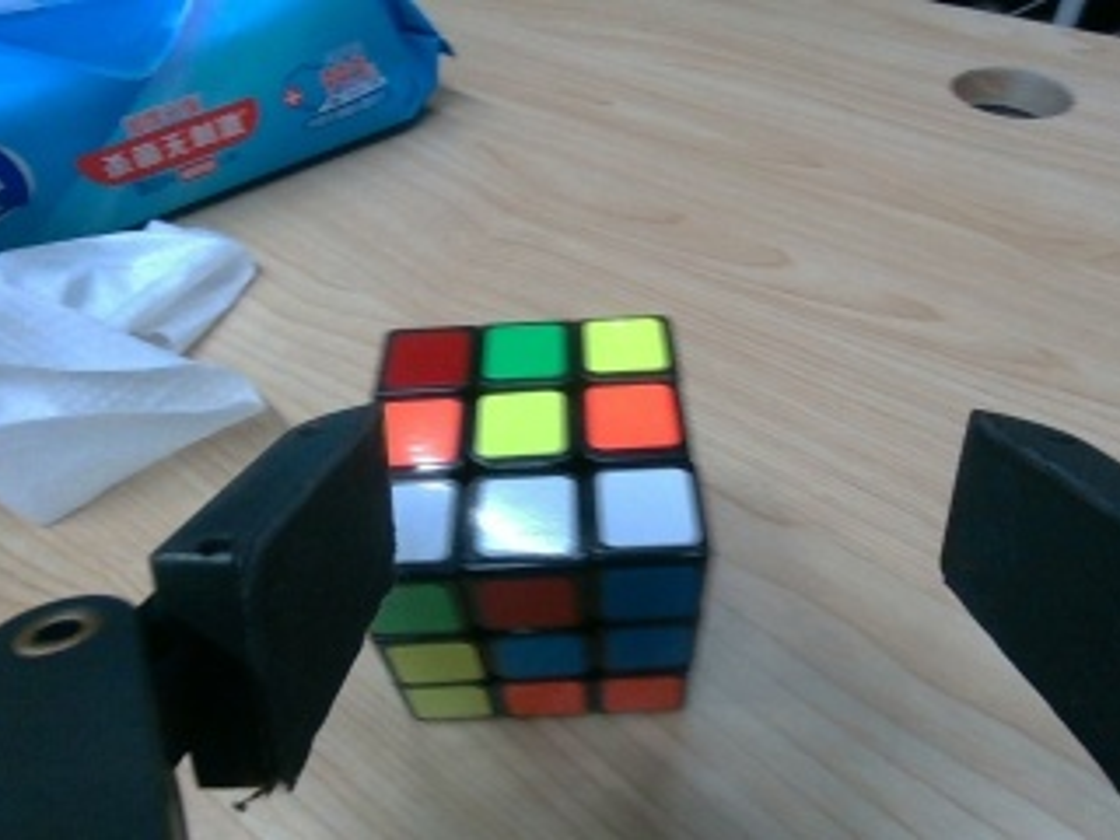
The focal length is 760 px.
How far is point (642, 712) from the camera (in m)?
0.151
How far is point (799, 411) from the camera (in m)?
0.205
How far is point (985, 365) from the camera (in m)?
0.215
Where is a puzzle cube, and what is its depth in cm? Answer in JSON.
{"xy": [537, 516], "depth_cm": 11.7}
